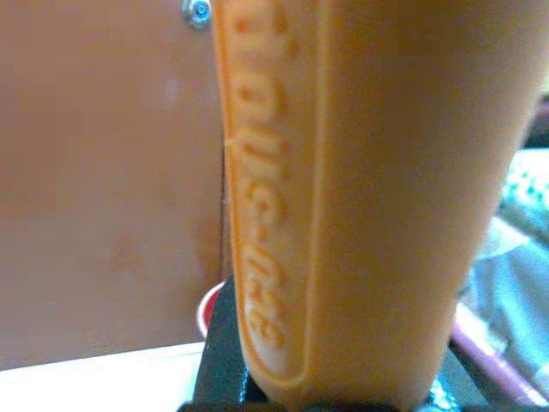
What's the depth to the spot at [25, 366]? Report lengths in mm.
866 millimetres

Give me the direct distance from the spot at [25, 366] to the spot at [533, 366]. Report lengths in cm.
111.0 centimetres

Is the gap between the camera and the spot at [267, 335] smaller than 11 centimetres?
yes

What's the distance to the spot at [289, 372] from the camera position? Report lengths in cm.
6.6 centimetres

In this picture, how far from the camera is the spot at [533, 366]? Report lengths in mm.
584 millimetres

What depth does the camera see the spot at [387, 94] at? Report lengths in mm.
42 millimetres

